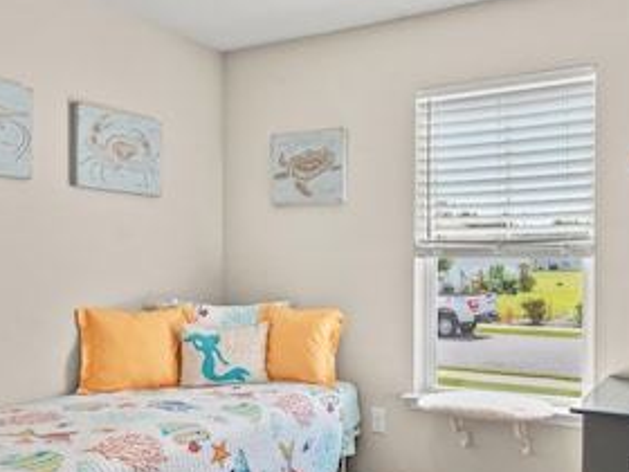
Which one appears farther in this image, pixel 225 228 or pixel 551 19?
pixel 225 228

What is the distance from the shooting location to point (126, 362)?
3242 millimetres

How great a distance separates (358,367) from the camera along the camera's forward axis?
3.53 metres

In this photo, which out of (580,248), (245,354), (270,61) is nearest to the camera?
(580,248)

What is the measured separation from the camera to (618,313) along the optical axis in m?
2.69

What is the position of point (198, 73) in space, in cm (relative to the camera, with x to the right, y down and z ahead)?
(-66, -97, 404)

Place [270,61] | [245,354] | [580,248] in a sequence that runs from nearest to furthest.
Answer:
[580,248] < [245,354] < [270,61]

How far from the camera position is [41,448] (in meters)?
2.33

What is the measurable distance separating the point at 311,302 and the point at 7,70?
1.84 m

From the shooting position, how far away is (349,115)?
362cm

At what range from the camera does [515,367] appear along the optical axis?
3103 millimetres

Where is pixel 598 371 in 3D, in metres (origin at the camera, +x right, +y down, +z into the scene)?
(1.31, 0.63, 2.74)

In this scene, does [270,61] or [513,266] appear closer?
[513,266]

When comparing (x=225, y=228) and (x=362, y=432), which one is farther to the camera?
(x=225, y=228)

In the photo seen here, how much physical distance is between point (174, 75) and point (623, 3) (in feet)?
8.08

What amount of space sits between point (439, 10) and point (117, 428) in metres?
2.49

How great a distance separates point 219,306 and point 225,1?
1.63m

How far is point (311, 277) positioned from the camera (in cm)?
374

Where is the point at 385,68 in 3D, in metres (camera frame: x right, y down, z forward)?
(0.41, -0.91, 3.50)

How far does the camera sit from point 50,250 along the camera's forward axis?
3.24 meters

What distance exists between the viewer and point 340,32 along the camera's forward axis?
3691 mm

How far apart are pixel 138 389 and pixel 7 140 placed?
1.28 m

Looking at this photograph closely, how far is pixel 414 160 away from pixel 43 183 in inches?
70.9
